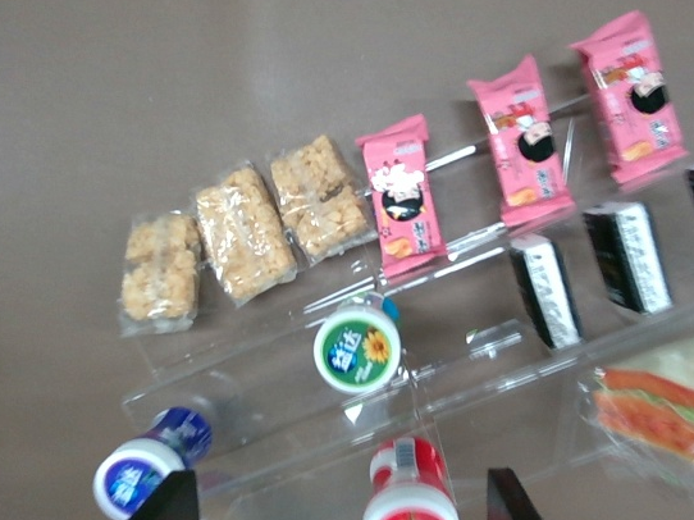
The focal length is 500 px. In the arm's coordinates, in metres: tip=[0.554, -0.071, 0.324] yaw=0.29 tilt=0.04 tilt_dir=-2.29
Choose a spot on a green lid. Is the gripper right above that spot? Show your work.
Green lid: pixel (357, 351)
Where the gripper would land: (373, 350)
Error right in the image: about -0.011 m
Error up in the image: about -0.001 m
Image right, in the arm's axes = (cos(yaw), sin(yaw)) = (cos(0.29), sin(0.29)) = (0.958, 0.286)
Image up, in the arm's axes = (-sin(yaw), cos(yaw)) = (-0.286, 0.958)
Move = error right * image right + error up * image up = -0.011 * (0.958, 0.286) + (-0.001) * (-0.286, 0.958) = (-0.010, -0.004) m
New position = tip + move = (0.554, -0.071) + (-0.010, -0.004) = (0.544, -0.075) m
Length of the move = sqrt((-0.010)^2 + (-0.004)^2) = 0.011 m
Lined up (within 0.02 m)? 0.011 < 0.02, so yes
